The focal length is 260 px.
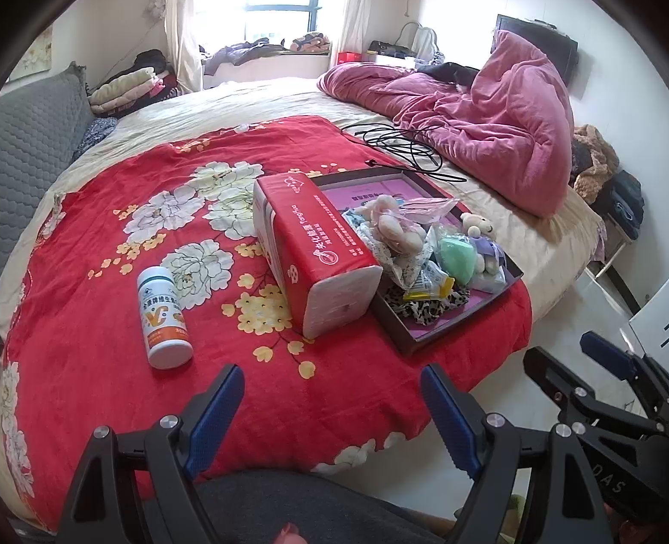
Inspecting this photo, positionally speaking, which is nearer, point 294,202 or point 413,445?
point 294,202

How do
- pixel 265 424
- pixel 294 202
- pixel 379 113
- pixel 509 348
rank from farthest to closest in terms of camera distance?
1. pixel 379 113
2. pixel 509 348
3. pixel 294 202
4. pixel 265 424

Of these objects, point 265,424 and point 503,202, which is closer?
point 265,424

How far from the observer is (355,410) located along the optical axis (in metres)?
0.214

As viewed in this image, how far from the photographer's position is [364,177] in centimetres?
45.4

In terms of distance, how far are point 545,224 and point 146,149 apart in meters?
1.137

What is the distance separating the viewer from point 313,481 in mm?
183

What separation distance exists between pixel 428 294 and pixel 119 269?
0.418m

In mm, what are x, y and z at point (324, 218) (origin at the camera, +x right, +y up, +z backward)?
(-10, 53, -260)

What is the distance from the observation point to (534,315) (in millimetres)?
359

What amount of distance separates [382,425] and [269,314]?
0.164 meters

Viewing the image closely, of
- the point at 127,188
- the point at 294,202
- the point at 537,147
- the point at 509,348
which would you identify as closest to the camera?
the point at 294,202

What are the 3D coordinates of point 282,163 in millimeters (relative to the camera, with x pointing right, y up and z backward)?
(-107, 225, -505)

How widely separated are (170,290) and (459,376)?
340 mm

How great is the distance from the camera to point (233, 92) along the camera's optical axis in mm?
1134

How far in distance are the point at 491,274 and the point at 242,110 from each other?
0.997 metres

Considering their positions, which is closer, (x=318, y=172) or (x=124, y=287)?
(x=124, y=287)

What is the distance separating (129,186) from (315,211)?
1.644ft

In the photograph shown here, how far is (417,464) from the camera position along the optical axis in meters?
0.551

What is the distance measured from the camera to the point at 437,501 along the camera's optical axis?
1.555 ft

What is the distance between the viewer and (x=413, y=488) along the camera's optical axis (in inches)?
19.82

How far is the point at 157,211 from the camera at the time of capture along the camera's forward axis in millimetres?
390

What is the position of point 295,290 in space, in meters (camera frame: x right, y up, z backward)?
(-0.035, -0.016, -0.236)
